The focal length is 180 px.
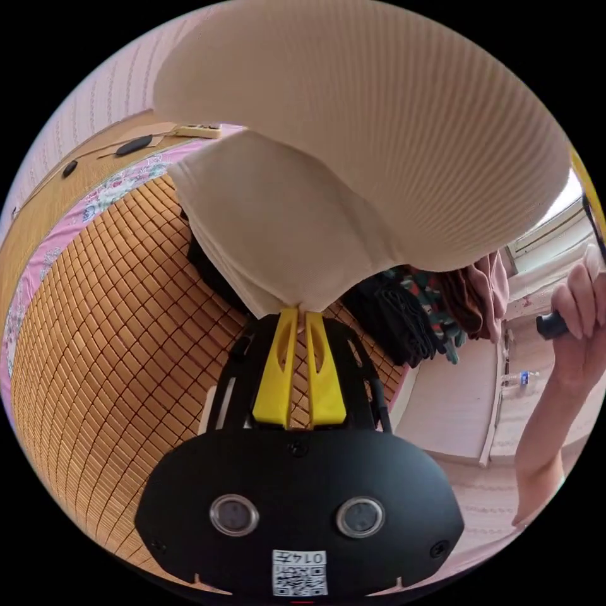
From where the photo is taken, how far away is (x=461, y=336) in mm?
278

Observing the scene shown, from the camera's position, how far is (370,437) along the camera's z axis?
0.05 meters

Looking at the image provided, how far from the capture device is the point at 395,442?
1.82 inches

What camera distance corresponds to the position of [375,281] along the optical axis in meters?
0.33

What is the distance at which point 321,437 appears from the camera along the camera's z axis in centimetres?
4.9
